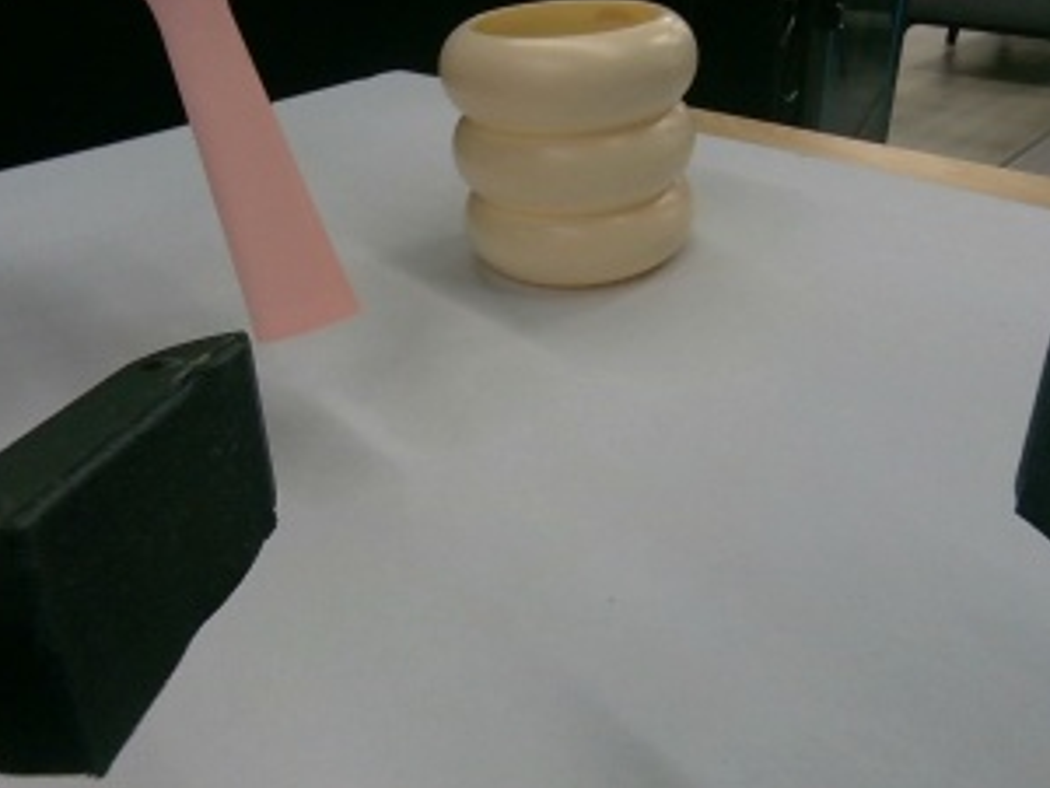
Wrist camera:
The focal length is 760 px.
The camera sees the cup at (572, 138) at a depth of 29 centimeters.
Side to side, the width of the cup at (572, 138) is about 10 centimeters.
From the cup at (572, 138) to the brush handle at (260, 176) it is 12 centimeters.
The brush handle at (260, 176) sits 21 centimeters from the camera.
